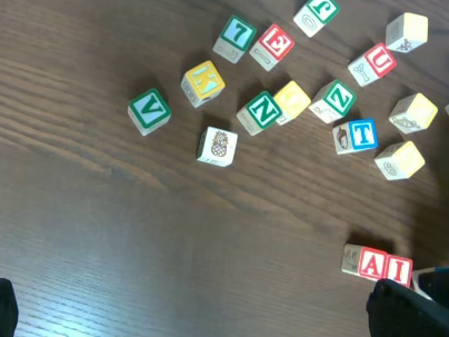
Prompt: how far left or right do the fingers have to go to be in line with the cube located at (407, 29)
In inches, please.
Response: Right by 9.5 inches.

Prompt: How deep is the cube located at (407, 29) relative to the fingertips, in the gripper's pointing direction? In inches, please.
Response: Approx. 14.0 inches.

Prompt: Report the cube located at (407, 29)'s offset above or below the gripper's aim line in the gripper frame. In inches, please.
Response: Up by 1.6 inches.

